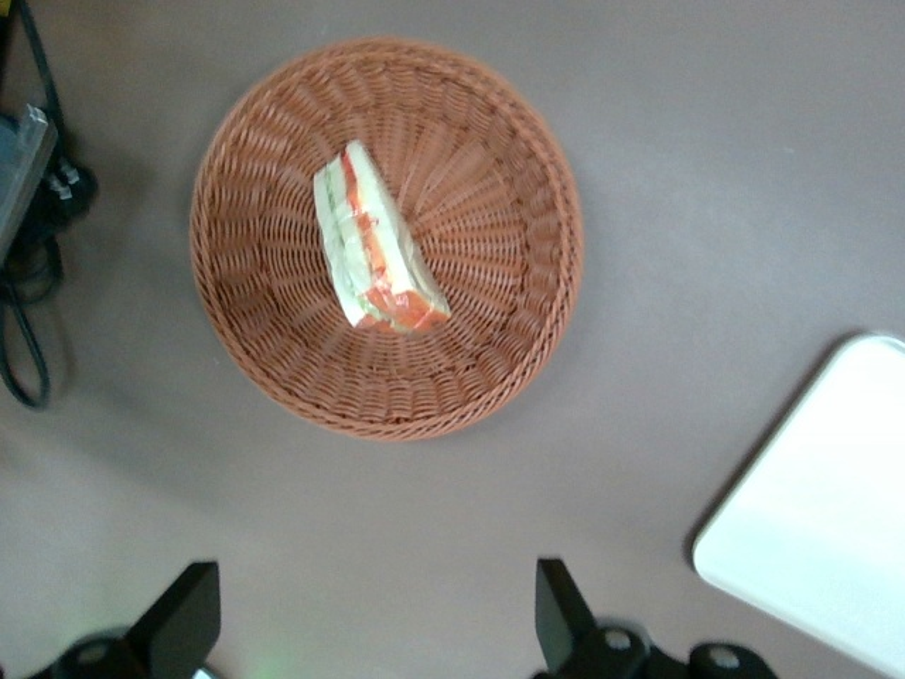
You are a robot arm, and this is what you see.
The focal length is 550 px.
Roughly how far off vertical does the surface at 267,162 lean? roughly 43°
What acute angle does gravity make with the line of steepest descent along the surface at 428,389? roughly 45°
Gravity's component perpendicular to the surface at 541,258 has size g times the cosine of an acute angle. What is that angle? roughly 58°
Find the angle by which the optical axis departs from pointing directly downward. roughly 14°
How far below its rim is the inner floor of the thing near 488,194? roughly 5 centimeters
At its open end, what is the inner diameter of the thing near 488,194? roughly 27 centimeters
